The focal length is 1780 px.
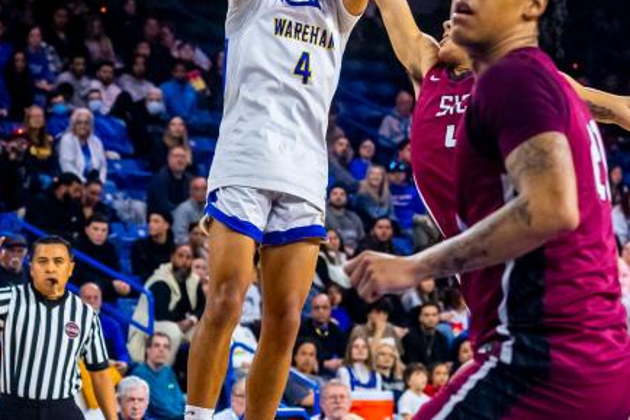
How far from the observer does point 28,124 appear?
16.5 m

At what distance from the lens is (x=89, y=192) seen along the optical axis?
16.2 meters

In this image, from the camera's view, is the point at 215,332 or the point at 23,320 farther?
the point at 23,320

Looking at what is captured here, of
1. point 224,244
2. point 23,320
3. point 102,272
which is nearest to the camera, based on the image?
point 224,244

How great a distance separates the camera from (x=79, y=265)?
15.8m

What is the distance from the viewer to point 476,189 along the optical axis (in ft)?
15.6

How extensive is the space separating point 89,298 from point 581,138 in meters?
9.84

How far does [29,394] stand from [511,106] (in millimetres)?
6191

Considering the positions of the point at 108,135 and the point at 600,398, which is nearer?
the point at 600,398

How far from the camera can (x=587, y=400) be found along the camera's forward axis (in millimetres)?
4591

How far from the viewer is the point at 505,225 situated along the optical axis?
4.35 m

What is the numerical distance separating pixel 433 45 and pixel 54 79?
40.6 feet

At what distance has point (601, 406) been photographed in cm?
461

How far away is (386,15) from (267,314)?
1.31m

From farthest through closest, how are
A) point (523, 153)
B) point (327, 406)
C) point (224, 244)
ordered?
1. point (327, 406)
2. point (224, 244)
3. point (523, 153)

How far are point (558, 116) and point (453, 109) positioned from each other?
6.25 feet

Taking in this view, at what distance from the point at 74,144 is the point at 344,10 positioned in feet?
32.4

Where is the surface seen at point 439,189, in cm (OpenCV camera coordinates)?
(44, -7, 634)

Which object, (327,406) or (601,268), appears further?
(327,406)

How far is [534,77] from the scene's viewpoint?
4.50 m

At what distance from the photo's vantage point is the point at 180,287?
15.0 m

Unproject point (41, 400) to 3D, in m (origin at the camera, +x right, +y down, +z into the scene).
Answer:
(-1.56, 1.08, 10.14)

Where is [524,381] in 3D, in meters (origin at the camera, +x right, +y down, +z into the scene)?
(0.54, 0.44, 4.59)
